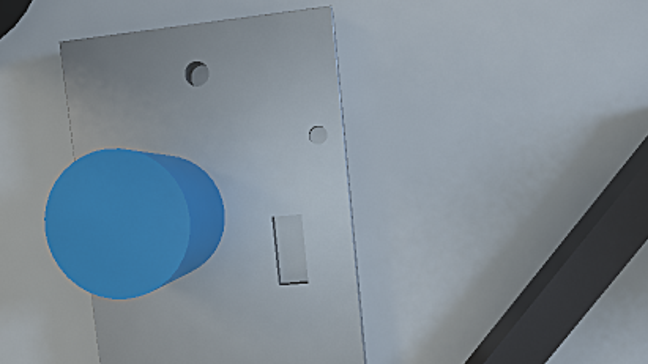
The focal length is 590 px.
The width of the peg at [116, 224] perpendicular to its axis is 5 centimetres.
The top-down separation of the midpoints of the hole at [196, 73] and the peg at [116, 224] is 6 centimetres.
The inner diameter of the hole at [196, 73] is 1 centimetre.
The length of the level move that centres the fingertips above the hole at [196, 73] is 11 centimetres.
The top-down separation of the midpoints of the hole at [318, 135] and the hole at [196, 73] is 5 centimetres.
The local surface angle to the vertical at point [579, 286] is 90°.
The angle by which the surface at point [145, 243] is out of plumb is 90°.
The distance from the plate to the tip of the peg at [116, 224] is 4 centimetres.
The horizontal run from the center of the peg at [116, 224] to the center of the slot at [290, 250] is 5 centimetres.
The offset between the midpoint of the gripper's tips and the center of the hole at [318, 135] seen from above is 8 centimetres.
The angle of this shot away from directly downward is 4°.
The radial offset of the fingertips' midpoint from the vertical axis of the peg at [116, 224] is 7 centimetres.
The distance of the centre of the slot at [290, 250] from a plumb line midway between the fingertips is 3 centimetres.
